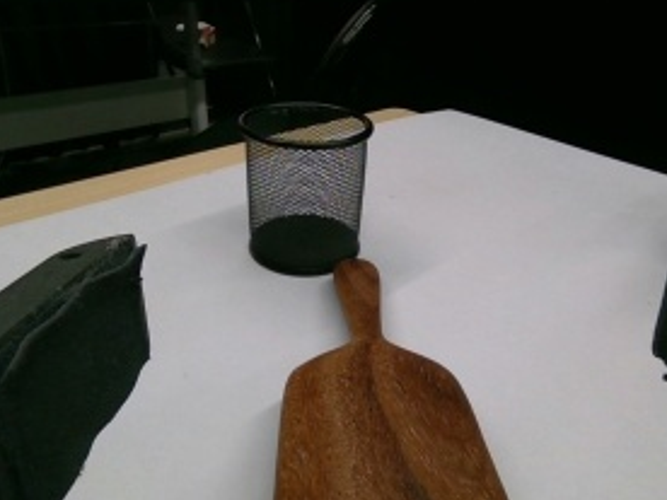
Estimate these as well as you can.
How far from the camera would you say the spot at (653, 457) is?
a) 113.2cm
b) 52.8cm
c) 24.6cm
c) 24.6cm
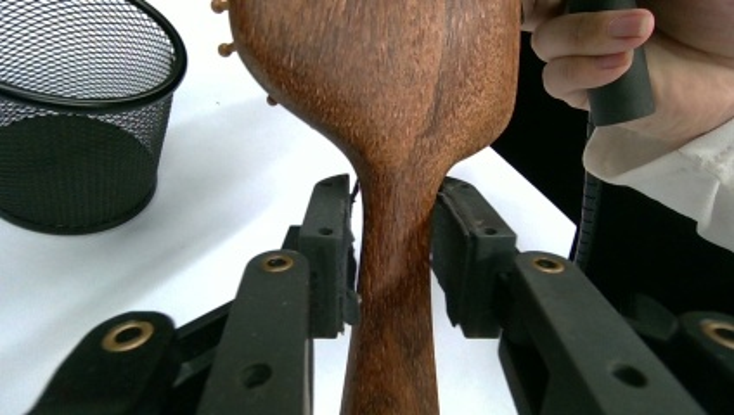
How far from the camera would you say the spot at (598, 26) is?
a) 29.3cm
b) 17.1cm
b) 17.1cm
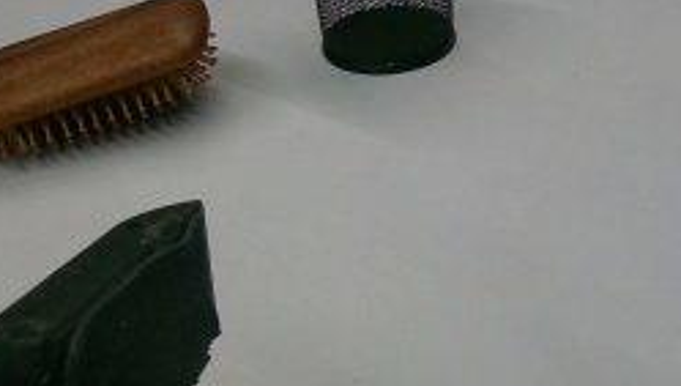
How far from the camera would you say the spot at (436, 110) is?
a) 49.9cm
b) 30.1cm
b) 30.1cm
